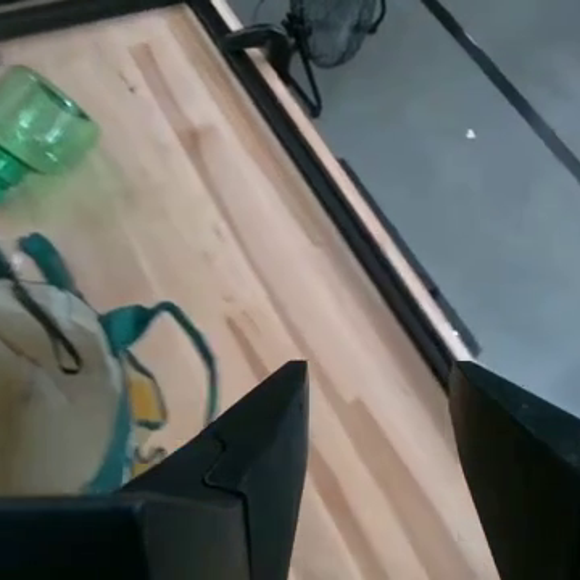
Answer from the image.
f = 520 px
> Ignoring left-right and up-down, how far ahead of the fingers along the tool axis is the bag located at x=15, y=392 in cm? Just the number.
23.0
> Check: the bag lies to the left of the end effector? Write 1 for yes and 0 for no.
1
